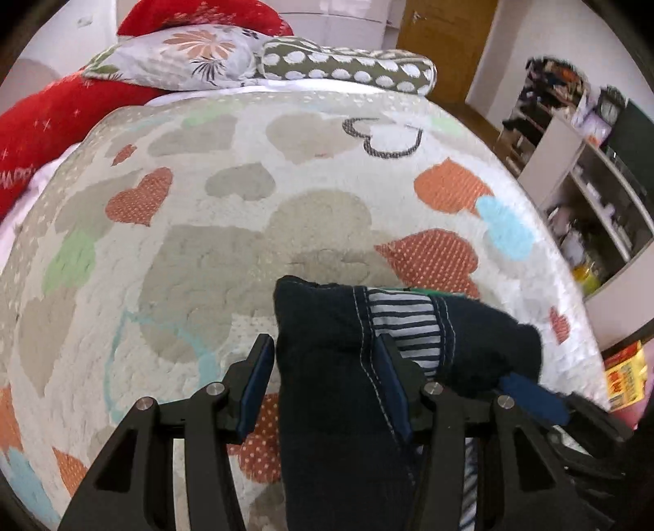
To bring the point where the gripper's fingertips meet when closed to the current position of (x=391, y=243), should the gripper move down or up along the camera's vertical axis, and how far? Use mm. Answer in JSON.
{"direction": "up", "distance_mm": 59}

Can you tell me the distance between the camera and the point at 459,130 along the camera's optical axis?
349 millimetres

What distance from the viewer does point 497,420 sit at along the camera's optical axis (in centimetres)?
5.4

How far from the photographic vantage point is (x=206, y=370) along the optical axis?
0.130 m

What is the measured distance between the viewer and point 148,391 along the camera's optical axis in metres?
0.116

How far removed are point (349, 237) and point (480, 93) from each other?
2.957 m

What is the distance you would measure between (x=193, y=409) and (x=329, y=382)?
59 mm

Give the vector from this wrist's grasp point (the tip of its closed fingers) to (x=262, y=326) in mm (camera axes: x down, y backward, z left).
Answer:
(-3, -19, 38)

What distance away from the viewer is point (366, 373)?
10.5 cm

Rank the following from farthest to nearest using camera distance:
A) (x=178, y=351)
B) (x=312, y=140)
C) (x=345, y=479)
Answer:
(x=312, y=140)
(x=178, y=351)
(x=345, y=479)

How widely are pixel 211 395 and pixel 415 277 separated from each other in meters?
0.156

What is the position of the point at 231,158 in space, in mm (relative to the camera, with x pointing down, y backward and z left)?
(-125, -237, 101)

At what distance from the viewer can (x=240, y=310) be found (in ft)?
0.503

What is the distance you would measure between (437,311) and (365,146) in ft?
0.759

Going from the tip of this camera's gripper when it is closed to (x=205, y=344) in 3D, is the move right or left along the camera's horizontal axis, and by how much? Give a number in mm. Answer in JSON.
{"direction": "left", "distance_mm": 73}

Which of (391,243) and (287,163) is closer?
(391,243)

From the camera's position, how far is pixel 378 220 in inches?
8.08

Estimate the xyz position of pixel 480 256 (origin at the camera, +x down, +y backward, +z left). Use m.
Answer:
(-0.016, -0.196, -0.142)

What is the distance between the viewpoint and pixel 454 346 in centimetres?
10.5

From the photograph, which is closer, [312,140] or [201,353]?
[201,353]

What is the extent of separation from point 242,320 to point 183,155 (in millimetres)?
222

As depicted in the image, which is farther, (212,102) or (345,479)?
(212,102)

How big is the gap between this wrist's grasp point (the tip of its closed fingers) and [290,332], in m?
0.022

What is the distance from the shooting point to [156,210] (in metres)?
0.193

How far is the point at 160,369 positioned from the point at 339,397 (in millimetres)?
113

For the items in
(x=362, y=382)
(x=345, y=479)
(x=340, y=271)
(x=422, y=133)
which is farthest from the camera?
(x=422, y=133)

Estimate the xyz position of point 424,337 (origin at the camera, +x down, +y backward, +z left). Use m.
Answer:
(0.029, -0.108, -0.046)
